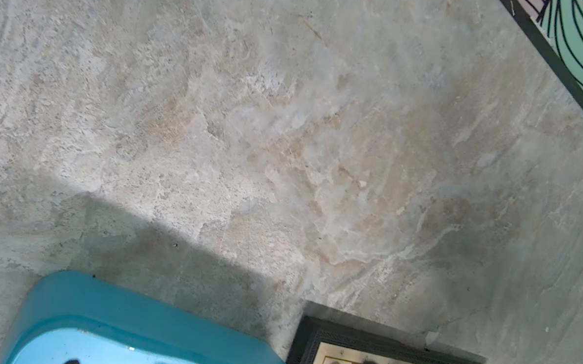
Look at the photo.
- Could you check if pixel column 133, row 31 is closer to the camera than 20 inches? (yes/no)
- Yes
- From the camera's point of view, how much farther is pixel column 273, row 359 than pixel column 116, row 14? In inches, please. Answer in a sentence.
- Relative to pixel column 116, row 14, pixel column 273, row 359 is further back by 2.1 inches.
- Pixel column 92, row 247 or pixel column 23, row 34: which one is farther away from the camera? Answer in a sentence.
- For pixel column 92, row 247 versus pixel column 23, row 34, the deeper object is pixel column 92, row 247.
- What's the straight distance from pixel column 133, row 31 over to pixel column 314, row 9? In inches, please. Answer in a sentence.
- In the real scene, pixel column 133, row 31 and pixel column 314, row 9 are separated by 5.2 inches, point to point.
